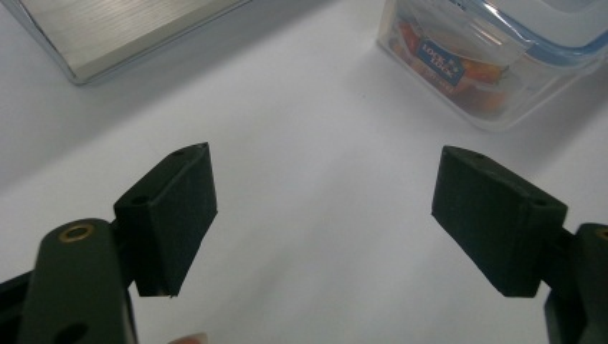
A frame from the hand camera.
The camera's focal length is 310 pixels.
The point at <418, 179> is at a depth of 18.2 cm.
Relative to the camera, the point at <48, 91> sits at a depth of 20.8 cm.
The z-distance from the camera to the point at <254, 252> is 16.0 cm.
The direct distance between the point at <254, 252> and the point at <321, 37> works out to 16.9 cm.
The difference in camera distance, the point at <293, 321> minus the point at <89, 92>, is -6.3 cm.
